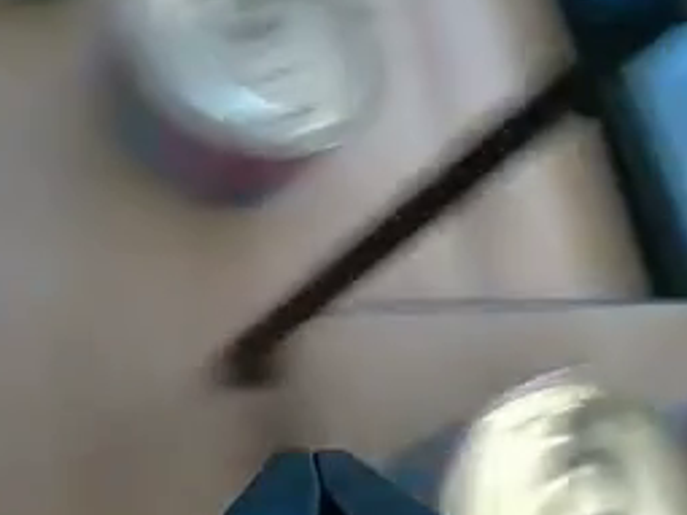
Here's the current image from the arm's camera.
the point at (284, 176) range from camera:
28.6 cm
the point at (95, 6) distance from lens:
30.4 cm
depth of the point at (79, 295):
25.6 cm
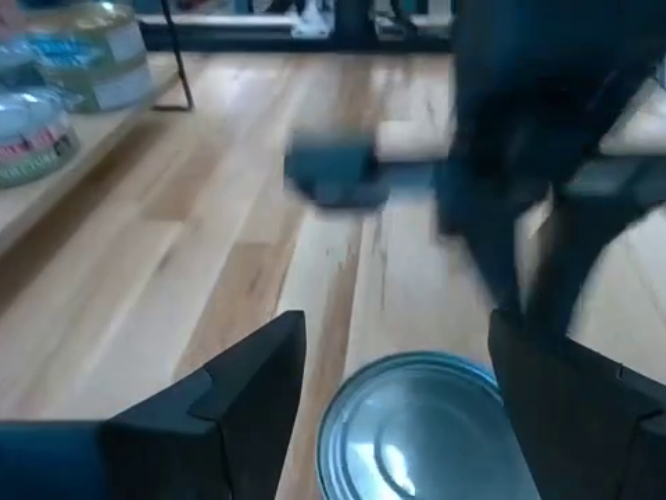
the point at (432, 40) range from camera:
59.1 cm
the point at (251, 310) distance from lens:
26.7 cm
depth of the point at (616, 343):
23.1 cm
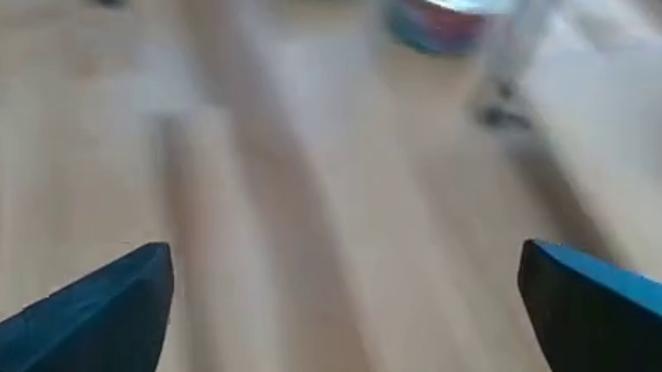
the point at (360, 198) range from camera:
30.7 cm
the point at (233, 218) distance from lens:
29.1 cm
depth of the point at (225, 83):
34.2 cm
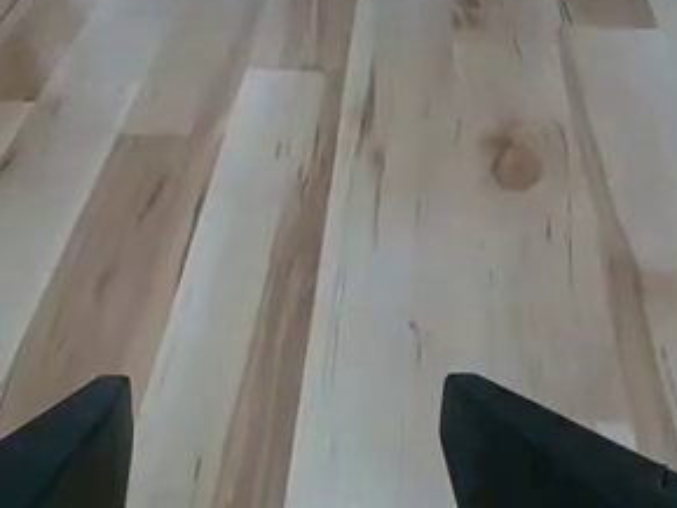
the point at (272, 55) range from camera:
34.2 cm
the point at (235, 12) distance from lens:
36.9 cm
depth of the point at (240, 478):
19.3 cm
